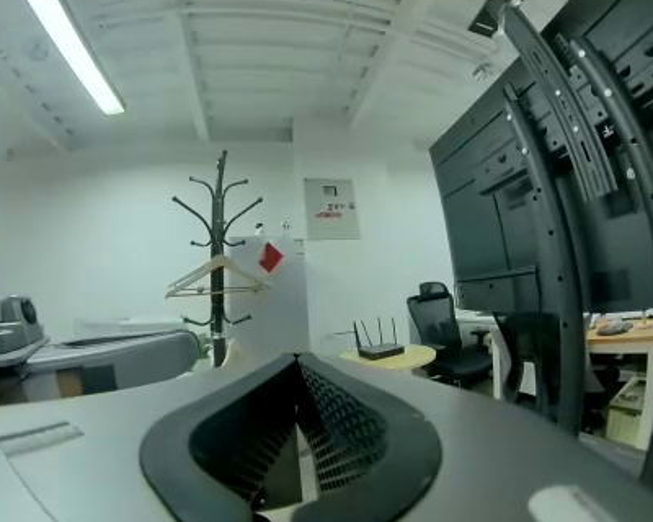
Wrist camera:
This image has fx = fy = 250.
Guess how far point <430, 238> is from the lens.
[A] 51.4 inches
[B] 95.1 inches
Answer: B
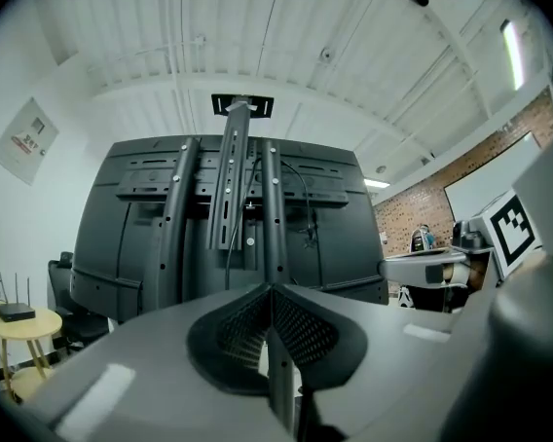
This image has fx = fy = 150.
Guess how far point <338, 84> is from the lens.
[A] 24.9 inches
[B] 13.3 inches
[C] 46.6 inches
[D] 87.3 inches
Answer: C
